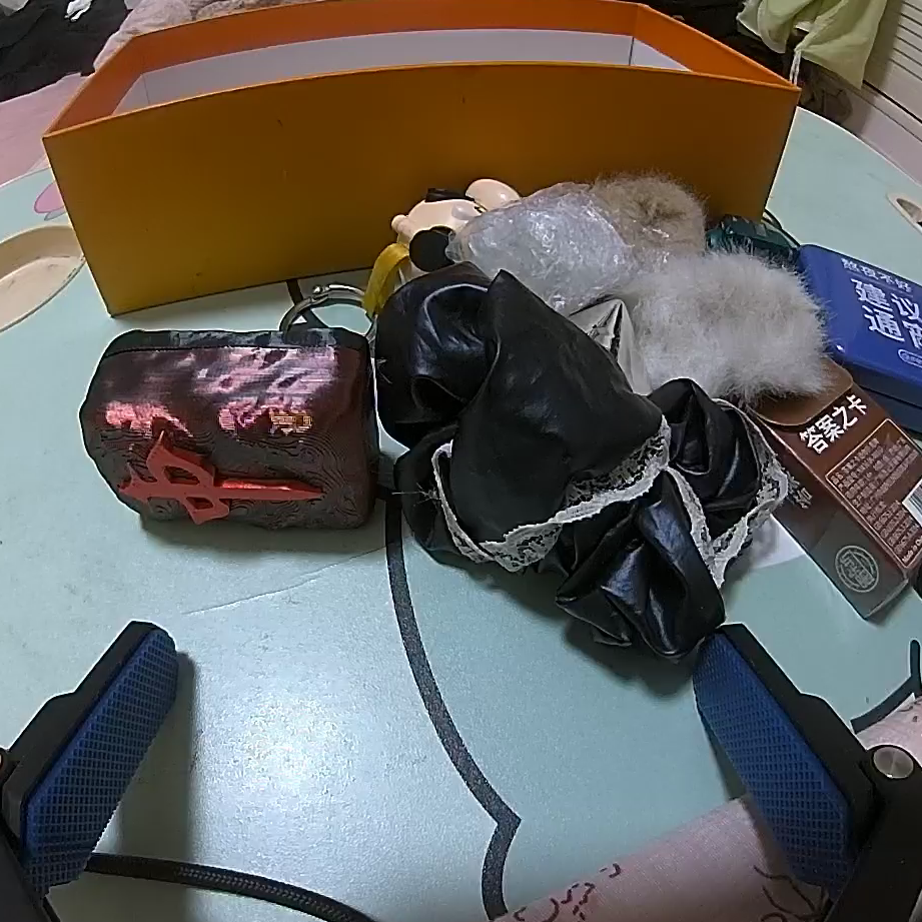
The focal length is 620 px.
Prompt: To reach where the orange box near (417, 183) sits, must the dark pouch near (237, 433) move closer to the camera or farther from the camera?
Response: Farther.

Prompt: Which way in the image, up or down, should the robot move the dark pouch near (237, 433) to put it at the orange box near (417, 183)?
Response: Up.

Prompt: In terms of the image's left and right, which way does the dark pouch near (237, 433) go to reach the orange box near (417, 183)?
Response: Right.

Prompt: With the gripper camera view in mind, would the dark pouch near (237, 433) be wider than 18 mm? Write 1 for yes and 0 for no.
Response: 1

